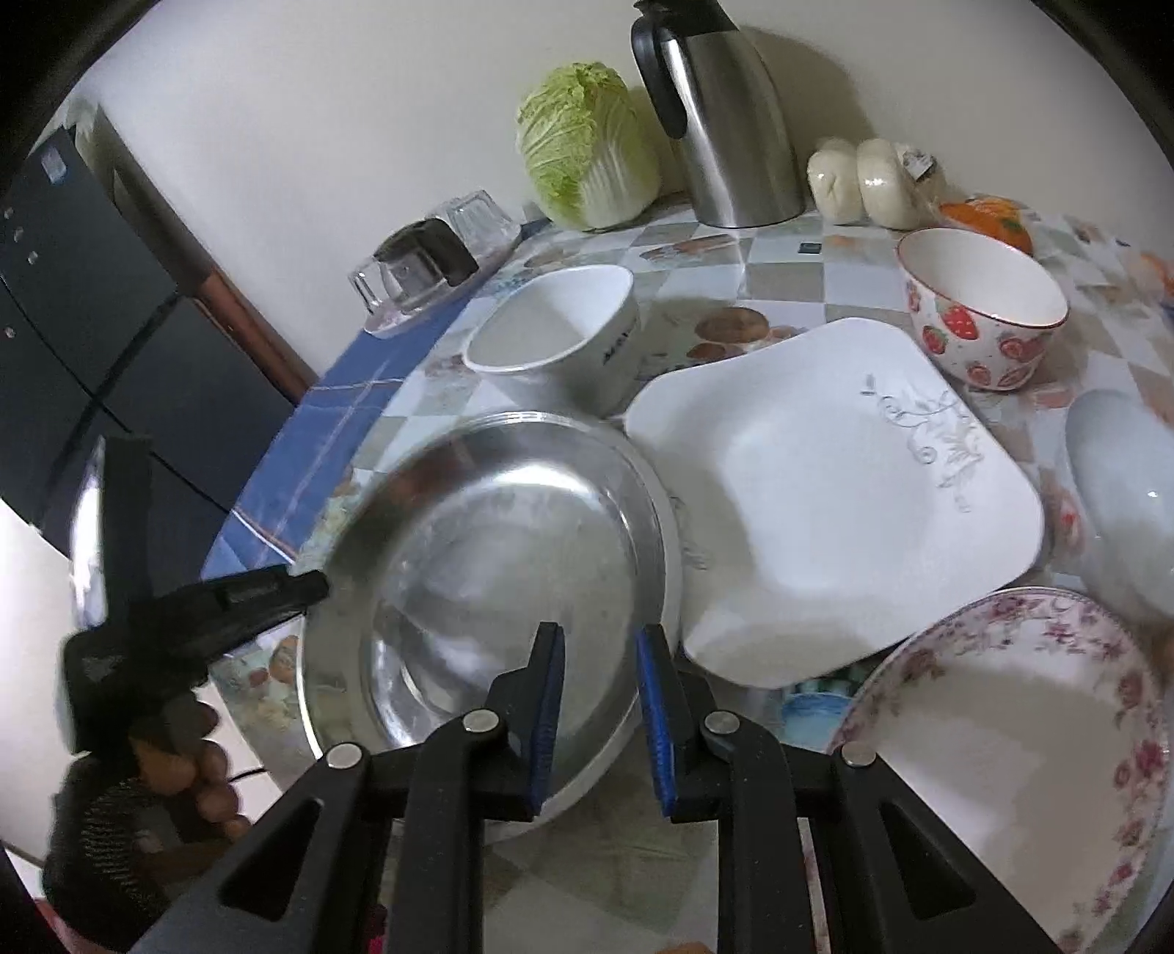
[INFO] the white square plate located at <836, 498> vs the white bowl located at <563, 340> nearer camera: The white square plate
